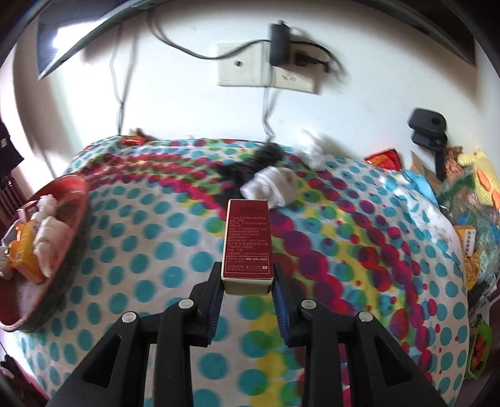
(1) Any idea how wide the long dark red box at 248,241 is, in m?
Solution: 0.028 m
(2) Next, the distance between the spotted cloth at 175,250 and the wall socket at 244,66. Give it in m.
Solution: 0.303 m
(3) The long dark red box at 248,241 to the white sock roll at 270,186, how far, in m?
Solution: 0.109 m
